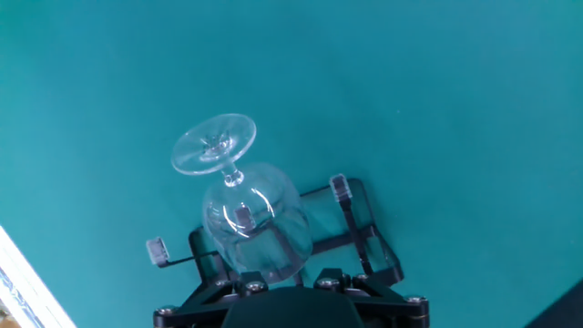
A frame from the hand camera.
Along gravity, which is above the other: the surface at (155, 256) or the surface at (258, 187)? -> the surface at (155, 256)
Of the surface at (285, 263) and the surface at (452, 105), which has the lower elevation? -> the surface at (452, 105)
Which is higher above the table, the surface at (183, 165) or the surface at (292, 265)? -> the surface at (183, 165)
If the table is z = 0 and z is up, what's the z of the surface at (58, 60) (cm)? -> 0.0 centimeters
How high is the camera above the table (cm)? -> 45.3 centimeters
